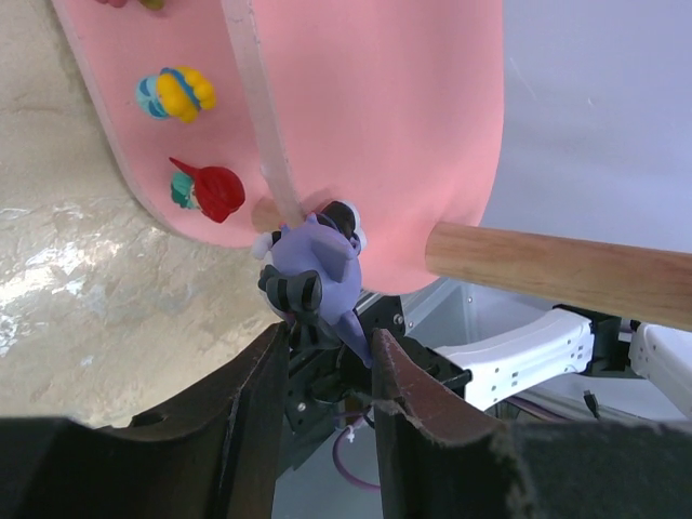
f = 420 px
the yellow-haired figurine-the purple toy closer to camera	purple toy
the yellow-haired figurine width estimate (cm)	2.7
